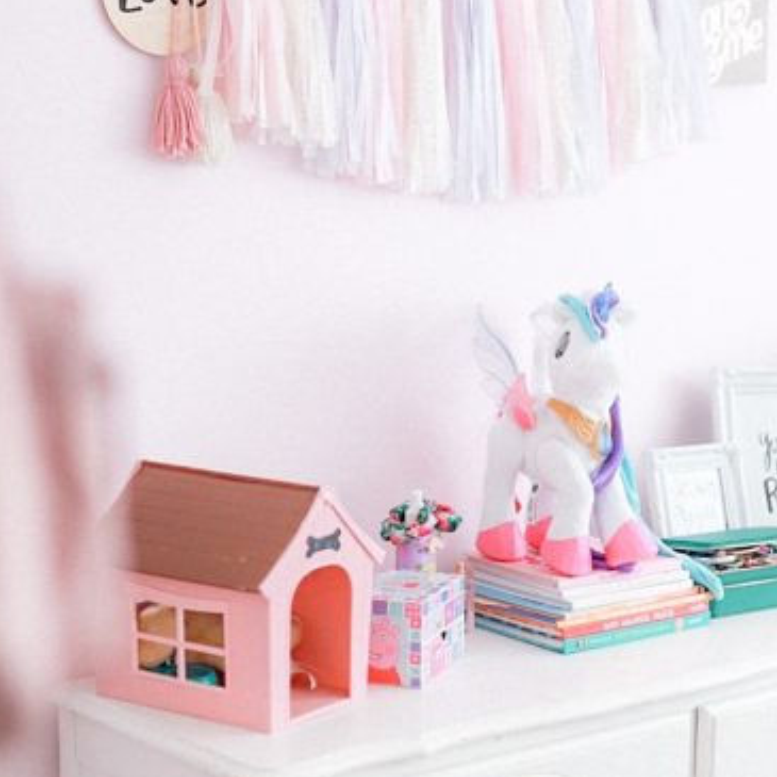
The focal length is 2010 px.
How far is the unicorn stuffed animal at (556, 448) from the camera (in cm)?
250.6
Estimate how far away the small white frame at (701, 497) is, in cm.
283.6
